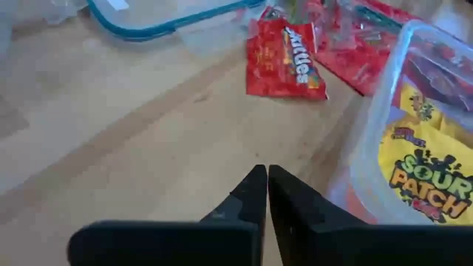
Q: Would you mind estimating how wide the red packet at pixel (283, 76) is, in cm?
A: 6.2
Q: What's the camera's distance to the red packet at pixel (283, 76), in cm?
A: 21.4
